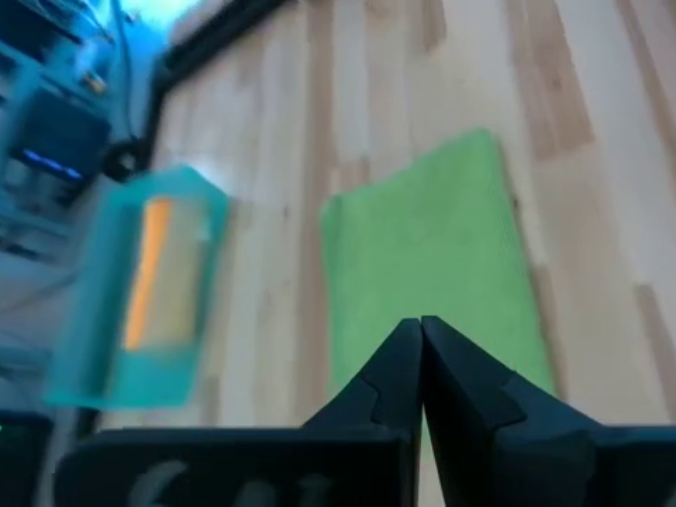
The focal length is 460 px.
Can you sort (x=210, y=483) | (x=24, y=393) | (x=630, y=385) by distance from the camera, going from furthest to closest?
1. (x=24, y=393)
2. (x=630, y=385)
3. (x=210, y=483)

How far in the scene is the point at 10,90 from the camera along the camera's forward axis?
2948mm

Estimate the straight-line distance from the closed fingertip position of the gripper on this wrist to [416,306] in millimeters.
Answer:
216

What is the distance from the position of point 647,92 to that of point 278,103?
0.375 metres

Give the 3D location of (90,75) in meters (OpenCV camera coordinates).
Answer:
(-1.728, -1.251, 3.338)

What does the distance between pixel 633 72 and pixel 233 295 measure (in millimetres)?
380

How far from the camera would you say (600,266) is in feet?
0.821

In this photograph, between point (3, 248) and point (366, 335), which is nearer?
point (366, 335)

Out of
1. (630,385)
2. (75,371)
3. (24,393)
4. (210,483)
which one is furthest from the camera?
(24,393)

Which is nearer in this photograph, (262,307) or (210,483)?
(210,483)

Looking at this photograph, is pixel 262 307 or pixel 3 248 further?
pixel 3 248

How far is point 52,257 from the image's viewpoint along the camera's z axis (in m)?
2.901

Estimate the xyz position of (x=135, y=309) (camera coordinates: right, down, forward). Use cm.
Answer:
(-20.0, 5.5, 46.8)

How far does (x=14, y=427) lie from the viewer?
2.160 meters

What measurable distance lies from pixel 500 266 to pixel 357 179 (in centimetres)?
16.3

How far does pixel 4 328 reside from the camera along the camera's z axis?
2913 mm

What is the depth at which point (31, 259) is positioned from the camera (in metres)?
3.052

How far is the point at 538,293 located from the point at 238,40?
56.5cm

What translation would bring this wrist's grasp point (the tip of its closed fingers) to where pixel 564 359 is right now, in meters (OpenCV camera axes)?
(0.109, 0.040, 0.138)

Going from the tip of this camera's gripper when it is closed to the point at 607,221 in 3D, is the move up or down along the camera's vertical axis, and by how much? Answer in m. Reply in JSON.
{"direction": "up", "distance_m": 0.039}

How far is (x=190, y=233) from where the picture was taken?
498mm

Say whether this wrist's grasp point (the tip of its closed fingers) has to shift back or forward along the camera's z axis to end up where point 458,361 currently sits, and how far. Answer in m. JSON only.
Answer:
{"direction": "back", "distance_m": 0.030}

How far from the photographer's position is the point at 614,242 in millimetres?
249

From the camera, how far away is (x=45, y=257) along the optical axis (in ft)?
9.727

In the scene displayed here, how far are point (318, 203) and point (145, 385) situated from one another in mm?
236

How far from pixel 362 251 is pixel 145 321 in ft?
0.759

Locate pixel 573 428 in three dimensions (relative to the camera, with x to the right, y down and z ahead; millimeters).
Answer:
(29, 22, 54)
